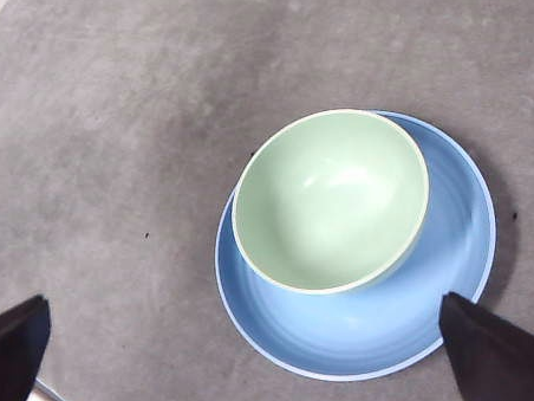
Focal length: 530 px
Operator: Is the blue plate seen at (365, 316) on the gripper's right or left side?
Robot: The blue plate seen at (365, 316)? right.
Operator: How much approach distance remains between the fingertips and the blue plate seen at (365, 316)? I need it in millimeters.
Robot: 200 millimeters forward.
